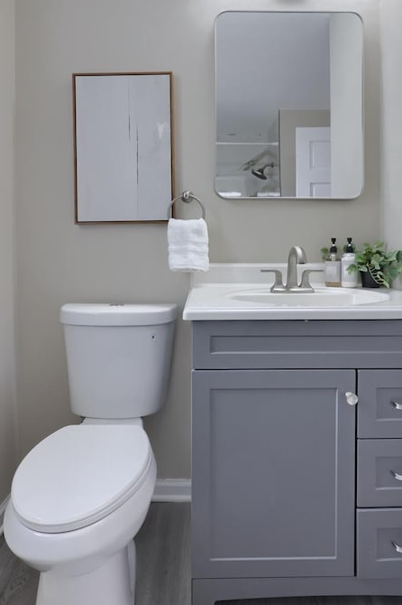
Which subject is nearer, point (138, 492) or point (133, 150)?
point (138, 492)

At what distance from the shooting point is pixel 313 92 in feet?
5.80

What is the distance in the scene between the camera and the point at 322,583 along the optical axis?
1348 mm

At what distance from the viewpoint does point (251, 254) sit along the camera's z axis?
1879 mm

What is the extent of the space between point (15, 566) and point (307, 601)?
34.6 inches

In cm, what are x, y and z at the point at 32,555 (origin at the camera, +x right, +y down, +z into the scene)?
(-35, 52, 111)

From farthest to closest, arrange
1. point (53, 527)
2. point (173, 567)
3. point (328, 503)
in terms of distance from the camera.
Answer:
1. point (173, 567)
2. point (328, 503)
3. point (53, 527)

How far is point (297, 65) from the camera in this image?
5.79 feet

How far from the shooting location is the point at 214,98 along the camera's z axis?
181cm

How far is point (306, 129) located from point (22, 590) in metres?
1.72

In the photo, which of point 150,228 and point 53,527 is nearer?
point 53,527

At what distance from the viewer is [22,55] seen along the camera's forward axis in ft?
5.98

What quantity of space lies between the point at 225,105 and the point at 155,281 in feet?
2.32

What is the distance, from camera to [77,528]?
3.62 ft

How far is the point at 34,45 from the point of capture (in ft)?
5.96

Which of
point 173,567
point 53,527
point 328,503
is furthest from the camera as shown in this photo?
point 173,567

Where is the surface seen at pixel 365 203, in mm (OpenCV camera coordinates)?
(624, -375, 1854)

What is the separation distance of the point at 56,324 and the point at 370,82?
4.93ft

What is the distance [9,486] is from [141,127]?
1.39 meters

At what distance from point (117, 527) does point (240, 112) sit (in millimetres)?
1388

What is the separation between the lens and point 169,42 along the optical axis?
180 cm

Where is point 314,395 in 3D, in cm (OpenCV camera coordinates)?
(29, 23, 129)
